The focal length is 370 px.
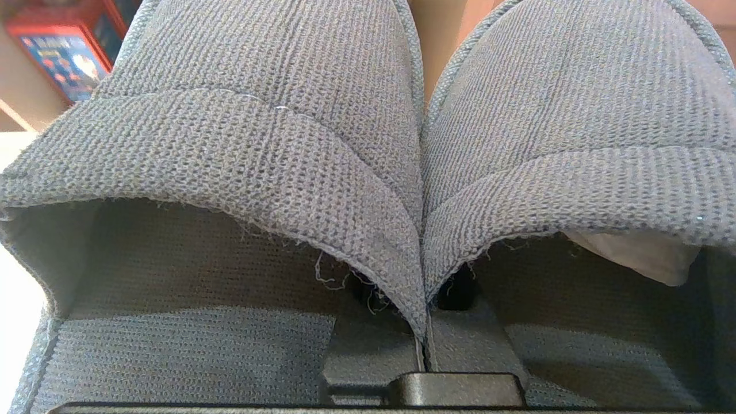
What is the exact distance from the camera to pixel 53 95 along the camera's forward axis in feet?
2.373
